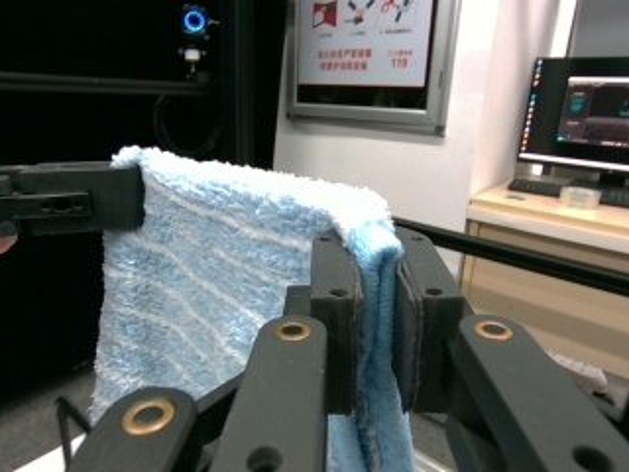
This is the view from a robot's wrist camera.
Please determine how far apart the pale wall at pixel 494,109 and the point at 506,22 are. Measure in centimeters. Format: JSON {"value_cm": 23.4}
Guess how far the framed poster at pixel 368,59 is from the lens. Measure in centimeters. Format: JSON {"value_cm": 134.1}
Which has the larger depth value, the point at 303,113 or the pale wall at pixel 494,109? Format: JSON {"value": "point at 303,113"}
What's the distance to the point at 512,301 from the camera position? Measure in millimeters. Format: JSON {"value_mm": 1283}
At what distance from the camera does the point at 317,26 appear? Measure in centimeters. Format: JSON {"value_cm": 143.0}
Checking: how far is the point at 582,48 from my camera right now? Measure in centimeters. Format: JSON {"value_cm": 152.2}
